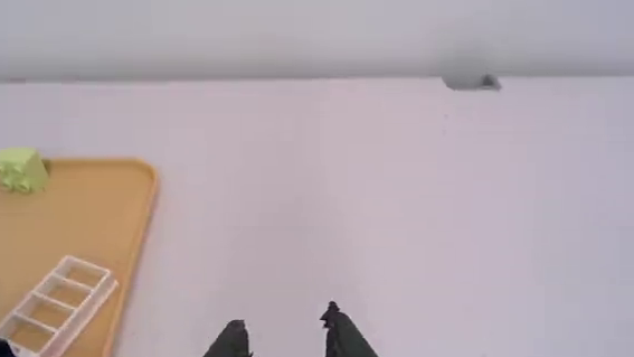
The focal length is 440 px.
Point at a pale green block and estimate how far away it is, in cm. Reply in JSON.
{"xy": [19, 168], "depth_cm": 35.3}
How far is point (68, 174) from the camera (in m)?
0.39
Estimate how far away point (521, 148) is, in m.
0.43
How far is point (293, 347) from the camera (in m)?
0.27
